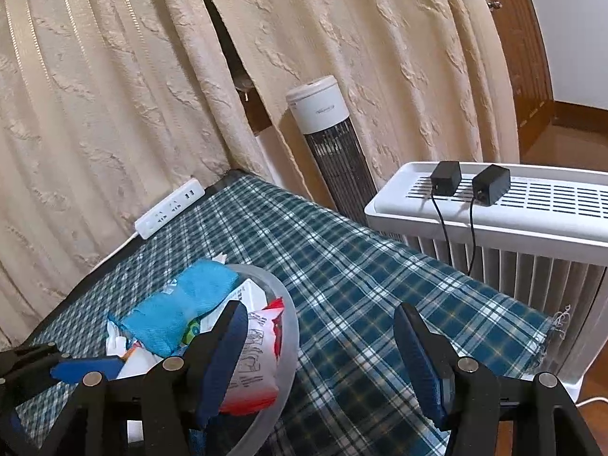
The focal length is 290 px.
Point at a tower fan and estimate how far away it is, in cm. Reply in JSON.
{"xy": [327, 134], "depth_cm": 62.3}
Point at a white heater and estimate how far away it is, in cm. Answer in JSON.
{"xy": [533, 214], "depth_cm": 36.4}
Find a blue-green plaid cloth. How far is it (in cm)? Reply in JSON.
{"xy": [365, 310], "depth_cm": 20.6}
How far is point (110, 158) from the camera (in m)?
0.531
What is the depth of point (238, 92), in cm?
61.5
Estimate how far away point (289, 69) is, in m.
0.650
